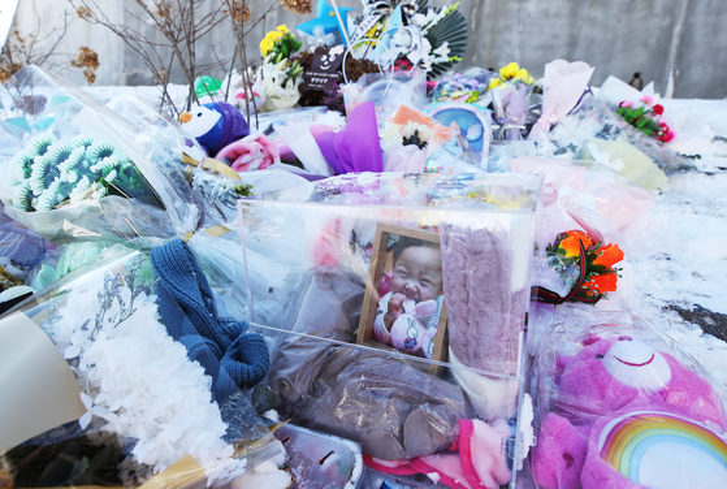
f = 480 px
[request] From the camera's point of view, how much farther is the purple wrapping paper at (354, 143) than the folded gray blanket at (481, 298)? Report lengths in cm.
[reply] around 63.0cm
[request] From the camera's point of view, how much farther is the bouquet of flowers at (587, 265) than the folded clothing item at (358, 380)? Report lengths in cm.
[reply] around 26.2cm
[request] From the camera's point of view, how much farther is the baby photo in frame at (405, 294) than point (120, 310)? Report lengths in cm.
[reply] around 15.7cm
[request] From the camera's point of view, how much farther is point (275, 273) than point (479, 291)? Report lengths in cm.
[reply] around 24.6cm
